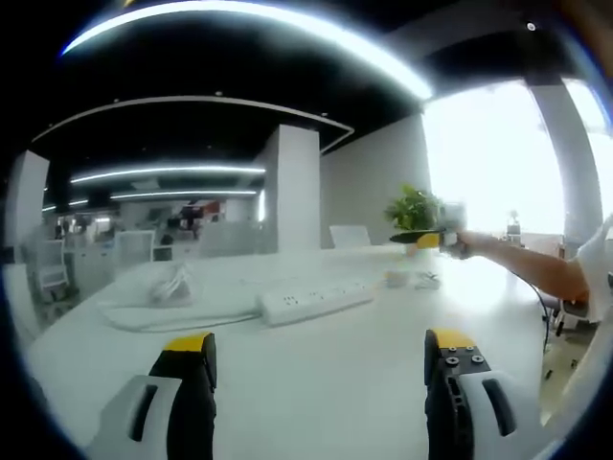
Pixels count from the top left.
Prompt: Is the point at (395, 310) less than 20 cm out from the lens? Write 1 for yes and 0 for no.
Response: 0

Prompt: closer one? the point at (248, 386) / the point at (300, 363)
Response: The point at (248, 386)

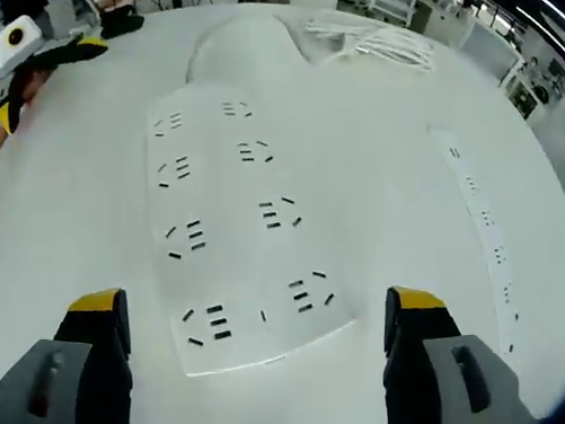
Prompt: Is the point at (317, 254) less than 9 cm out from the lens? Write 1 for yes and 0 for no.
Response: 0

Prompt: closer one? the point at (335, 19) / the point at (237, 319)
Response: The point at (237, 319)

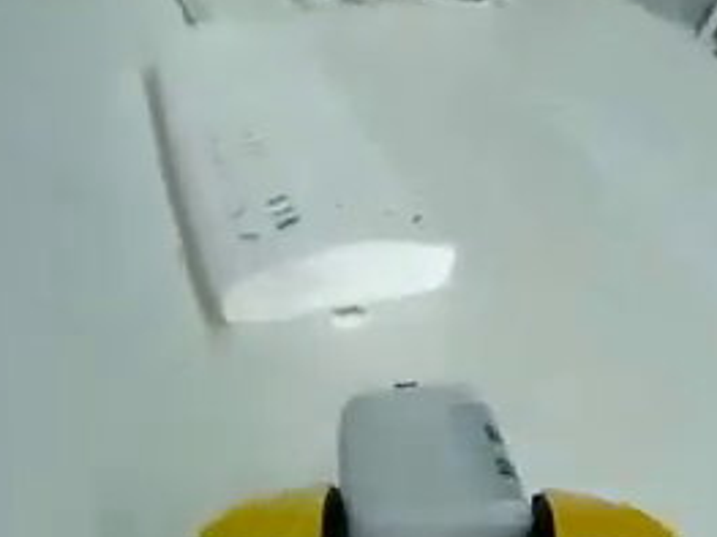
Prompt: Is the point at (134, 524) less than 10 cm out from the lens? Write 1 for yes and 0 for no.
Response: 0

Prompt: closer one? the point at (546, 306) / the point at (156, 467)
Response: The point at (156, 467)

